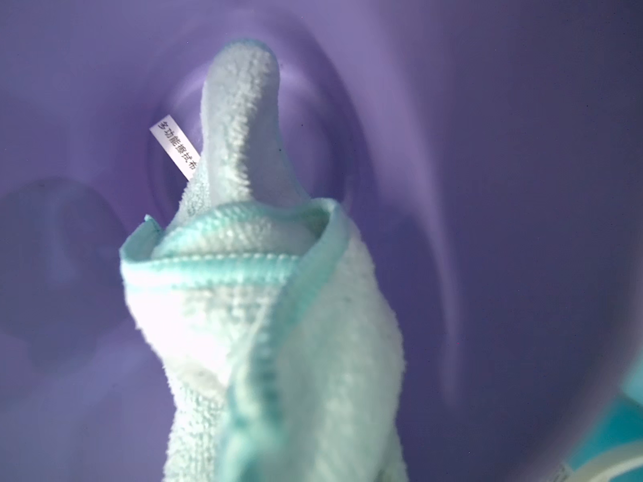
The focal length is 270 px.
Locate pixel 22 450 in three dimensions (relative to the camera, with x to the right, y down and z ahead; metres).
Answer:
(-0.107, 0.070, 0.095)

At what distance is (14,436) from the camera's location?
9.7 centimetres

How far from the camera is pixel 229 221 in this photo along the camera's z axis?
0.060 metres

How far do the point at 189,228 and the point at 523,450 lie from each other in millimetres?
87

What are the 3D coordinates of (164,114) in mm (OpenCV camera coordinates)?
(-92, -70, 156)

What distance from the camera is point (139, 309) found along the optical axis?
5.8 centimetres

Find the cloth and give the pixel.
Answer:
[260, 312]

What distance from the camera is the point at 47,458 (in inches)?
3.81

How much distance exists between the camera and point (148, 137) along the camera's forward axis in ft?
0.517

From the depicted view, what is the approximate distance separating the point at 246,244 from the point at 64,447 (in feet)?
0.383

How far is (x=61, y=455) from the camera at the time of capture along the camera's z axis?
0.325 feet

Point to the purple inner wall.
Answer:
(527, 167)

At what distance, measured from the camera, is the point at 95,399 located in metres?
0.118

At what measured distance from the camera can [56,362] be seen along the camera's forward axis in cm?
11.6
